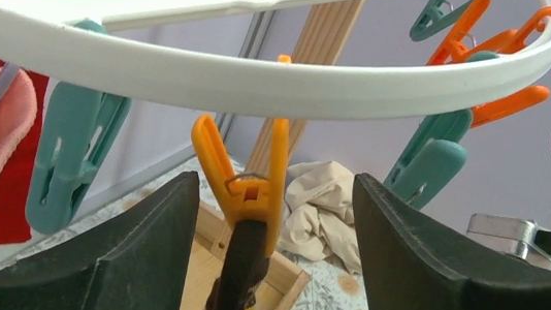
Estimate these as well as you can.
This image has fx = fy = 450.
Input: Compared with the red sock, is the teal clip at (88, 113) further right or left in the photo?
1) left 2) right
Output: 2
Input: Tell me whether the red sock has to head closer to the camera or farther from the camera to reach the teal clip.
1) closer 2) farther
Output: 1
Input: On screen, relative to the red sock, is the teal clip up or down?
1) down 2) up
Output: 2
